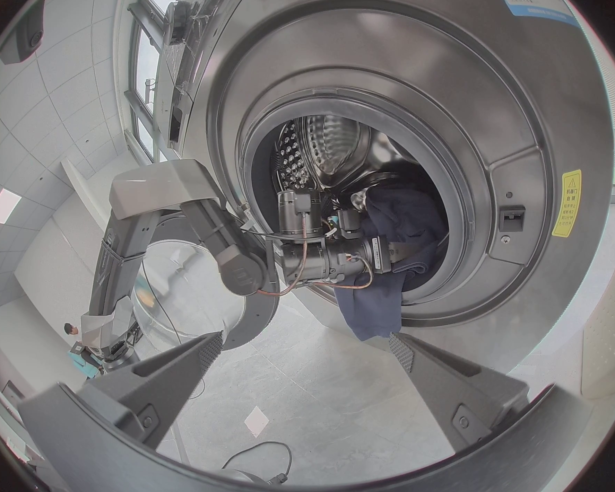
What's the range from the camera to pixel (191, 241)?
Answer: ~32.6 cm.
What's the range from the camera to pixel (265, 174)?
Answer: ~27.5 cm.
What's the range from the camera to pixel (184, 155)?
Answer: ~31.5 cm.
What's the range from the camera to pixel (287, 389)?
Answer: ~52.1 cm.
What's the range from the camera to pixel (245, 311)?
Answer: ~41.6 cm.
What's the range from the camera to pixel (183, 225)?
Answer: ~30.8 cm.
